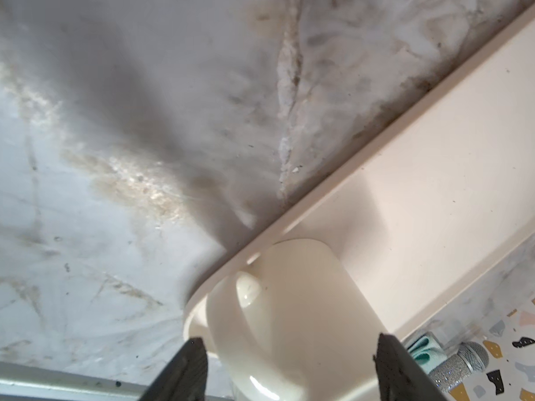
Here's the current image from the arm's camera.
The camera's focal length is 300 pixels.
Relative to the jaws and in their own frame, the mug located at (301,374) is 0.4 centimeters to the right, 2.8 centimeters down and 1.3 centimeters forward.
